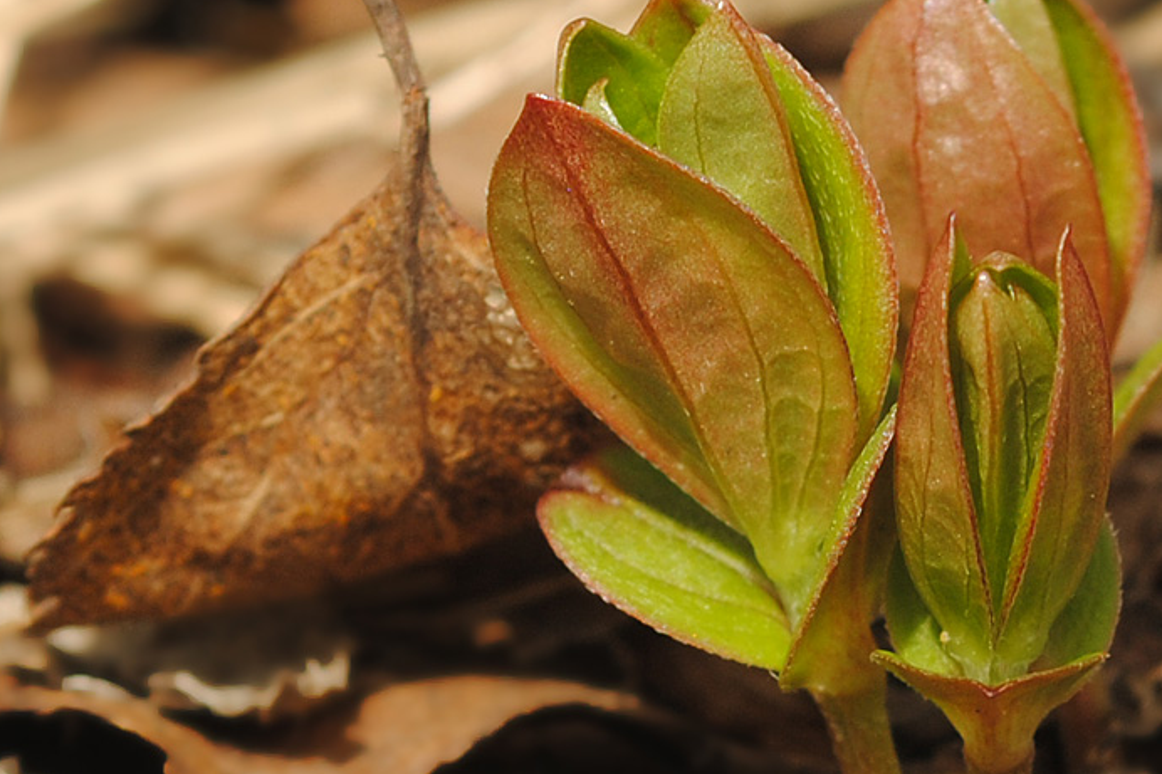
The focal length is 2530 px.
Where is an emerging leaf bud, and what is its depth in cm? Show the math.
Position in the image: (1003, 497)
Edges: (998, 766), (1008, 259)
Apparent size = sqrt((1008 - 998)^2 + (766 - 259)^2) = 507 px
True size: about 2.5 cm
Distance from the camera = focal length * true size / apparent size = 2530 * 2.5 / 507 = 12.5 cm
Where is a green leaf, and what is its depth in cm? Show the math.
Position in the image: (680, 326)
Edges: (518, 125), (828, 519)
Apparent size = sqrt((828 - 518)^2 + (519 - 125)^2) = 501 px
True size: about 2.6 cm
Distance from the camera = focal length * true size / apparent size = 2530 * 2.6 / 501 = 13.1 cm
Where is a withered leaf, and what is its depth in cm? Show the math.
Position in the image: (326, 385)
Edges: (242, 605), (397, 10)
Apparent size = sqrt((397 - 242)^2 + (605 - 10)^2) = 615 px
True size: about 3.7 cm
Distance from the camera = focal length * true size / apparent size = 2530 * 3.7 / 615 = 15.2 cm
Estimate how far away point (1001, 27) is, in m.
0.137
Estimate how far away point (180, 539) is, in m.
0.154
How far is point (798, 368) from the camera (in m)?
0.130
